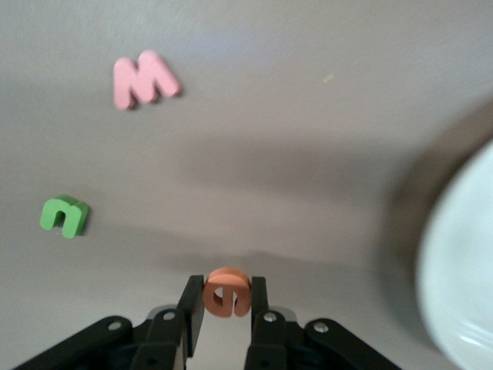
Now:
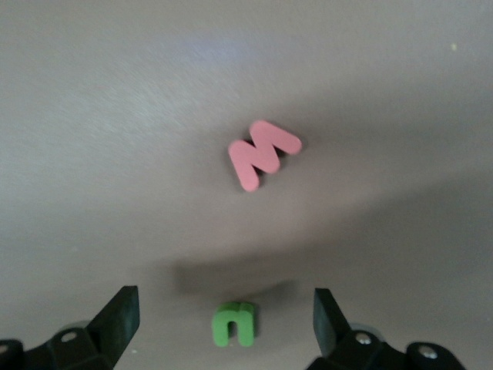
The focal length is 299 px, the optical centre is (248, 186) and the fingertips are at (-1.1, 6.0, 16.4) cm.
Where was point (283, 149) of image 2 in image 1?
[162, 86]
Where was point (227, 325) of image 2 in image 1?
[57, 214]
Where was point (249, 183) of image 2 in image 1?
[122, 101]
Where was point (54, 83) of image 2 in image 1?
out of view
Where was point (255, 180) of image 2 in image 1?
[127, 101]
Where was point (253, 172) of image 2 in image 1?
[129, 93]
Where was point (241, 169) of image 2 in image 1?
[119, 86]
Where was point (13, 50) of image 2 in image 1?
out of view
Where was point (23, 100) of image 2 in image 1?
out of view
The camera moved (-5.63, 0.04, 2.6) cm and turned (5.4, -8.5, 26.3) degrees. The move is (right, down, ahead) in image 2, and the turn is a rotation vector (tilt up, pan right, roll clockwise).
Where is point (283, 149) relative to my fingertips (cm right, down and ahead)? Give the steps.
Match in image 1: (162, 86)
Lens distortion: small
Without the rotation = (162, 86) rotated by (-5.4, 8.5, -26.3) degrees = (181, 154)
Disparity in x = 181 - 283 = -102 px
Pixels from centre = 181 - 248 = -67 px
Depth = (focal length * move right - pixels from centre * move ahead) / disparity = (299 * (-5.63) - (-67) * 2.6) / (-102) = (-1683.37 - (-174.2)) / (-102) = -1509.17 / (-102) = 14.8 cm
Right of the camera = (x - centre x) * depth / focal length = (283 - 248) * 14.8 / 299 = 1.7 cm
Down from the camera = (y - centre y) * depth / focal length = (149 - 186) * 14.8 / 299 = -1.8 cm
From the fingertips = (right, down, depth) - fingertips = (1.7, -1.8, 14.8) - (-1.1, 6.0, 16.4) = (2.8, -7.8, -1.6) cm
Is that point where the fingertips would close? no
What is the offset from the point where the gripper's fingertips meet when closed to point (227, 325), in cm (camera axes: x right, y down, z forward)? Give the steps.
Match in image 1: (57, 214)
Lens distortion: small
Without the rotation = (57, 214) rotated by (-5.4, 8.5, -26.3) degrees = (145, 307)
Disparity in x = 145 - 227 = -82 px
Pixels from centre = 145 - 248 = -103 px
Depth = (focal length * move right - pixels from centre * move ahead) / disparity = (299 * (-5.63) - (-103) * 2.6) / (-82) = (-1683.37 - (-267.8)) / (-82) = -1415.57 / (-82) = 17.3 cm
Right of the camera = (x - centre x) * depth / focal length = (227 - 248) * 17.3 / 299 = -1.2 cm
Down from the camera = (y - centre y) * depth / focal length = (325 - 186) * 17.3 / 299 = 8.0 cm
From the fingertips = (right, down, depth) - fingertips = (-1.2, 8.0, 17.3) - (-1.1, 6.0, 16.4) = (-0.1, 2.0, 0.9) cm
Is that point where the fingertips would close? no
